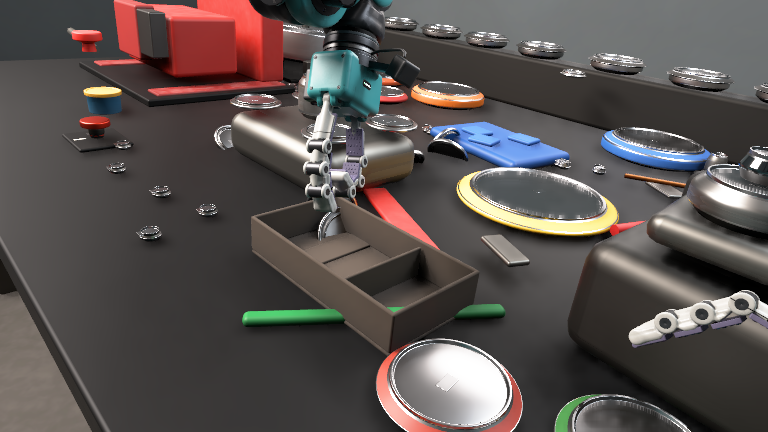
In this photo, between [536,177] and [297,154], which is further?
[536,177]

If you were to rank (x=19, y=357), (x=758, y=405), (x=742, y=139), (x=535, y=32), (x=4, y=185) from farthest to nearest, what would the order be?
1. (x=535, y=32)
2. (x=19, y=357)
3. (x=742, y=139)
4. (x=4, y=185)
5. (x=758, y=405)

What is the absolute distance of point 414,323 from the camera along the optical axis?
60.1cm

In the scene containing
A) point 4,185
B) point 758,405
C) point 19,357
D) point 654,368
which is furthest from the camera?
point 19,357

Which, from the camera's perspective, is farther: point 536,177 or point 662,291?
point 536,177

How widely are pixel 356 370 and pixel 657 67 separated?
67.07 inches

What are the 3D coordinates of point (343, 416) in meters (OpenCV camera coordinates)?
(-0.040, 0.200, 0.512)

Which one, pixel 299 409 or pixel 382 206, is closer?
pixel 299 409

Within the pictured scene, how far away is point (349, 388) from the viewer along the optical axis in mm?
547

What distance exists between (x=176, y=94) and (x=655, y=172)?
135.3 cm

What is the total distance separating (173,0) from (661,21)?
2.509 meters

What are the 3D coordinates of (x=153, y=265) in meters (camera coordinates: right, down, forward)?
(-0.326, 0.070, 0.727)

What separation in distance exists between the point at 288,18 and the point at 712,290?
0.499 meters

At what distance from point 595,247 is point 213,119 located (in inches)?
43.98

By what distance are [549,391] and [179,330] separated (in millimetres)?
431

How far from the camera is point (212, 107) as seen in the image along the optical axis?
151.3 cm

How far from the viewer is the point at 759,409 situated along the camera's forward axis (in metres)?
0.482

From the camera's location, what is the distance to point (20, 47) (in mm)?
2518

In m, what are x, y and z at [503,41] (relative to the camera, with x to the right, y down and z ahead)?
(0.448, -0.654, 1.926)

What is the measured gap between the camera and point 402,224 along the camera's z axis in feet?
2.923

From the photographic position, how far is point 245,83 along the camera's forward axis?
5.634 feet

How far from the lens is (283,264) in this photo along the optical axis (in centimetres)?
71.5

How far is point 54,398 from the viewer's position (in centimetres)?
155.9
